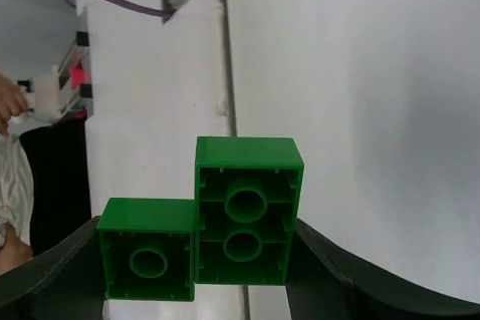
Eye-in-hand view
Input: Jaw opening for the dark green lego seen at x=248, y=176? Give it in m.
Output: Around 0.030 m
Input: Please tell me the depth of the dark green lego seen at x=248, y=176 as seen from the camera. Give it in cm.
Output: Around 12.0 cm
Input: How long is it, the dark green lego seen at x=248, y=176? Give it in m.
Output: Around 0.049 m
